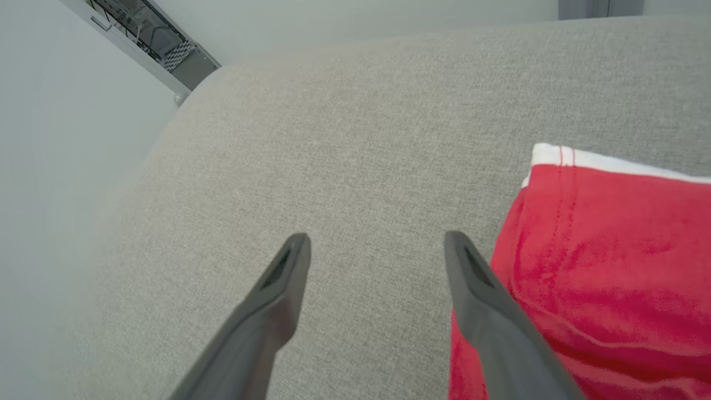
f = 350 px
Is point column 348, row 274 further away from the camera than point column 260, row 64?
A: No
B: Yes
A
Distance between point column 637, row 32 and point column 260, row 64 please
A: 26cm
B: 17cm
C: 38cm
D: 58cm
C
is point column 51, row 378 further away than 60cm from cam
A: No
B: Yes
A
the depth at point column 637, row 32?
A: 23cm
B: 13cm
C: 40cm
A
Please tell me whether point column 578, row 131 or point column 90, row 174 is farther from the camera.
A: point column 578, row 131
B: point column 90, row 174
B
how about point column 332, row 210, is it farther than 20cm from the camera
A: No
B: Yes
B
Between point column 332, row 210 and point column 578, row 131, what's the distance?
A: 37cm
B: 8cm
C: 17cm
C
